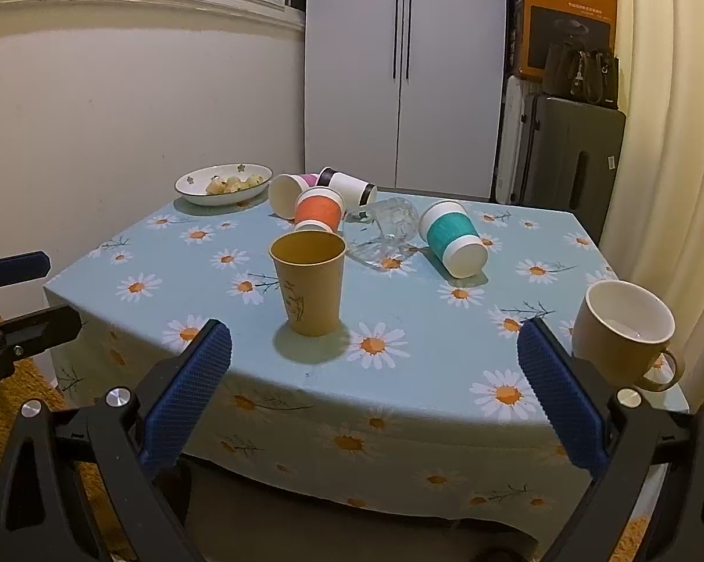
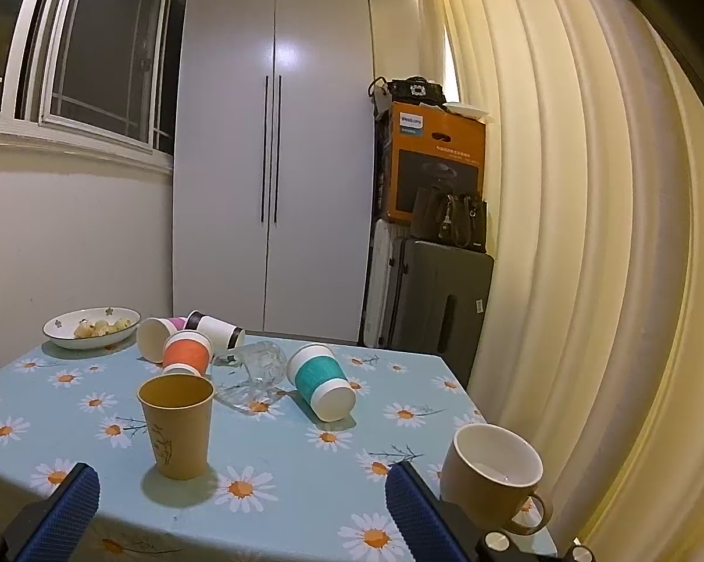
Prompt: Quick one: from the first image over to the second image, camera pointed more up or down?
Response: up

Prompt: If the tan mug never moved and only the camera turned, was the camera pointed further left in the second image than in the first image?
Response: no

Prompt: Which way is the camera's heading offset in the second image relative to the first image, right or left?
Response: right

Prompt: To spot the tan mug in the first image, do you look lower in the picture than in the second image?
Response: no

